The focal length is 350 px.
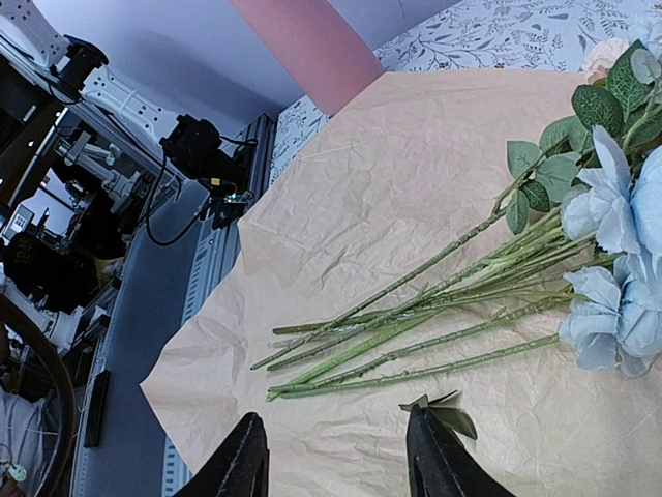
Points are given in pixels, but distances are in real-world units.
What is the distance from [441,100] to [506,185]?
0.460ft

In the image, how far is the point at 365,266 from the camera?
1.025 ft

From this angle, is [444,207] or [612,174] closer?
[612,174]

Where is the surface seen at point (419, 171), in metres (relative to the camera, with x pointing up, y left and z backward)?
(0.072, -0.083, -0.327)

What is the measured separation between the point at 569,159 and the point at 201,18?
0.68 metres

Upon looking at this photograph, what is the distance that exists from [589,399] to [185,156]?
564 mm

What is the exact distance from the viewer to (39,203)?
9.541 feet

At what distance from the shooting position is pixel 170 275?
60.0cm

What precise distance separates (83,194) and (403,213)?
13.413 feet

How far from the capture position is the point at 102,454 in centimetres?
45.3

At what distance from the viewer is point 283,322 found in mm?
352

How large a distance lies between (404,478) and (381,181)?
262 mm

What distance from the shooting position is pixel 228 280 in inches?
16.43

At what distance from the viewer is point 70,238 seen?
291.7cm

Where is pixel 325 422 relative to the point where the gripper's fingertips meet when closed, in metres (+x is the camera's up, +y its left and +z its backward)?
(-0.087, 0.007, -0.163)

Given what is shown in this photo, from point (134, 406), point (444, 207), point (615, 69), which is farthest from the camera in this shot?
point (134, 406)

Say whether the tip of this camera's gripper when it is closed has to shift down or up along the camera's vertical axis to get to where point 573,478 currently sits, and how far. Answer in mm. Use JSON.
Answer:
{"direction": "down", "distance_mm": 72}

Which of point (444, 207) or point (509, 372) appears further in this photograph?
point (444, 207)

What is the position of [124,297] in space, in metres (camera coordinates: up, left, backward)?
(-0.119, 0.486, -0.721)

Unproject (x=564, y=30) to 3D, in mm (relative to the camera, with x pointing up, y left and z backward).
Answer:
(265, -284, -311)

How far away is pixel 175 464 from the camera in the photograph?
1.102 ft

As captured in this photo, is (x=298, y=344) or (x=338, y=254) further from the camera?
(x=338, y=254)

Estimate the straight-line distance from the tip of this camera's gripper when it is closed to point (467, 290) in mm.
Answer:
149

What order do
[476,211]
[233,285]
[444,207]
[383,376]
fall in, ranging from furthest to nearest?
[233,285] > [444,207] > [476,211] > [383,376]

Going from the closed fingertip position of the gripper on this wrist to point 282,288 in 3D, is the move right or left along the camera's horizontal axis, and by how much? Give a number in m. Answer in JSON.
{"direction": "left", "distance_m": 0.054}

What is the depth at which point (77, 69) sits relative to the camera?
42.9 centimetres

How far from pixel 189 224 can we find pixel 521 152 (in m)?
0.59
